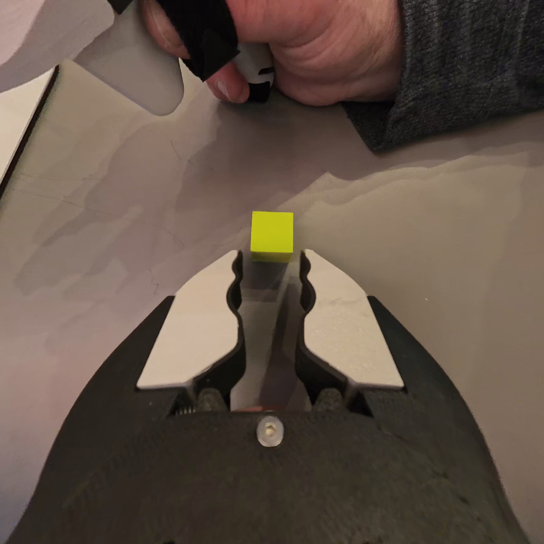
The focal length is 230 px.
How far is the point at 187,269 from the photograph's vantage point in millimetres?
156

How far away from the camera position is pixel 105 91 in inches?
7.09

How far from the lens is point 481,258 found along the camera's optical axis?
16.3 centimetres

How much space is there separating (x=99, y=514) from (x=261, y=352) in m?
0.11

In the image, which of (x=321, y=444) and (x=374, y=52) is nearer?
(x=321, y=444)

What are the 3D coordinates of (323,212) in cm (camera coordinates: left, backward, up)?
(-3.7, -16.6, 4.3)

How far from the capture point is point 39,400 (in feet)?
0.45

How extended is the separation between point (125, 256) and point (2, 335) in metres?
0.09

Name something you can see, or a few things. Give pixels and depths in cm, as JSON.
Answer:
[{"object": "yellow-green foam cube", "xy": [272, 235], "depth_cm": 13.5}]

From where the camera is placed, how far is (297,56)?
122 millimetres

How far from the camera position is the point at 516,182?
0.17m

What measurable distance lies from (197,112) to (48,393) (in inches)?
8.53

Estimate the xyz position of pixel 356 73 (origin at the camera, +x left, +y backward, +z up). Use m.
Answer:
(-0.052, -0.141, 0.123)

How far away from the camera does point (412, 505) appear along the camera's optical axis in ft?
0.13

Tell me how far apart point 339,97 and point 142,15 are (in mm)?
130

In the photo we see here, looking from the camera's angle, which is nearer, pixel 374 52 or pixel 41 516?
pixel 41 516

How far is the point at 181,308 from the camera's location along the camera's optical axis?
86 mm

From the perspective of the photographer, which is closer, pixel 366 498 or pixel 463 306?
pixel 366 498
